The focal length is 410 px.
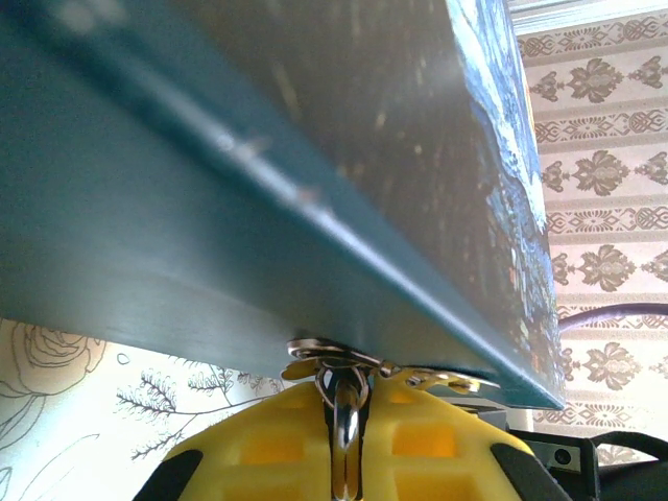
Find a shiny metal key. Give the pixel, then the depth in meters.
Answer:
(351, 428), 0.069 meters

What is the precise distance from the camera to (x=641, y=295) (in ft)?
1.879

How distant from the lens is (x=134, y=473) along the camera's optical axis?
0.108m

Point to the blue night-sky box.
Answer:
(261, 189)

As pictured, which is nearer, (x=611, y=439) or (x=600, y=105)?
(x=611, y=439)

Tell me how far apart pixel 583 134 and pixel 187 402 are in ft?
2.211

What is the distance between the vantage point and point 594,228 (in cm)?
59.5

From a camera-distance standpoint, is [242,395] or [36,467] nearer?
[36,467]

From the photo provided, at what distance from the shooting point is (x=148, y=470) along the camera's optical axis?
0.371 ft

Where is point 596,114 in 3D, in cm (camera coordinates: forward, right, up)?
(60.4, 38.8, 20.5)

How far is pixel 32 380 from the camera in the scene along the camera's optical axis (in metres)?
0.083

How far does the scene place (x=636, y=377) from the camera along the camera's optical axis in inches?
22.40

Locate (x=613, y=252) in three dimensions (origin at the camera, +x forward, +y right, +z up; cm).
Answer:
(58.6, 40.1, -0.1)

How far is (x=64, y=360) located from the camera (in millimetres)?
90

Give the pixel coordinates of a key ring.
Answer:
[325, 350]

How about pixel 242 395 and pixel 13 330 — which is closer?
pixel 13 330

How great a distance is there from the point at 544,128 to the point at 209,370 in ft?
2.119

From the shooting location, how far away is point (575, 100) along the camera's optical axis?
61.3 cm

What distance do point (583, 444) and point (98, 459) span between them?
171mm

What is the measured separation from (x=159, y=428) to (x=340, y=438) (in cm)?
7.5
